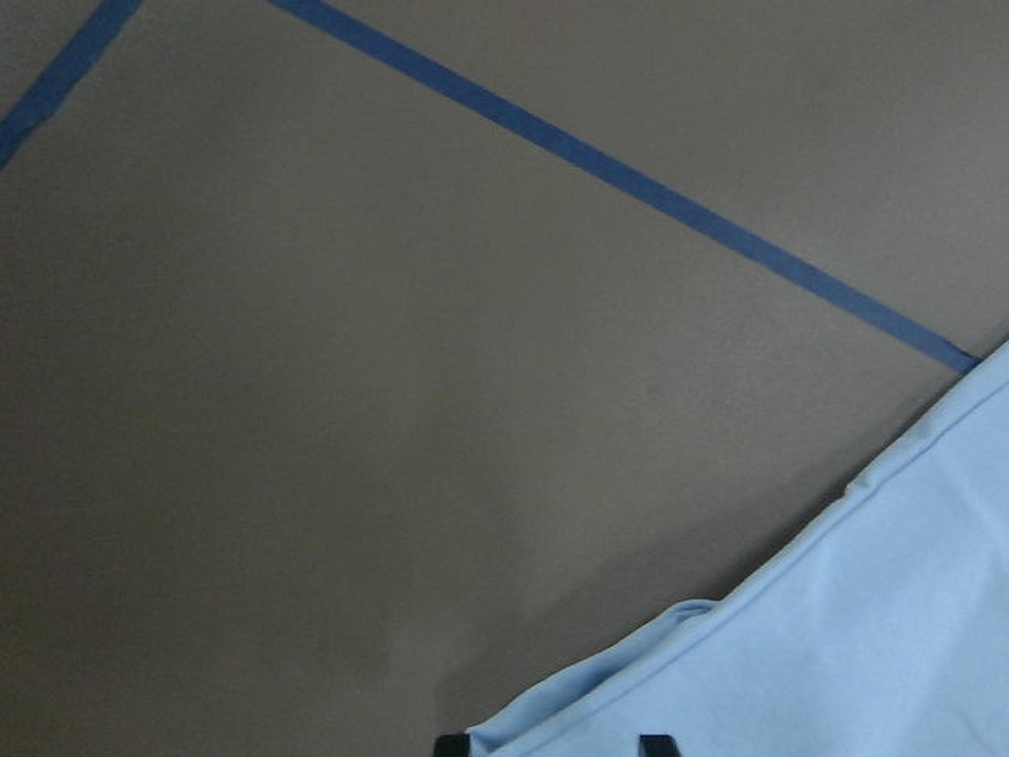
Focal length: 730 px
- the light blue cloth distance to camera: 9.1in
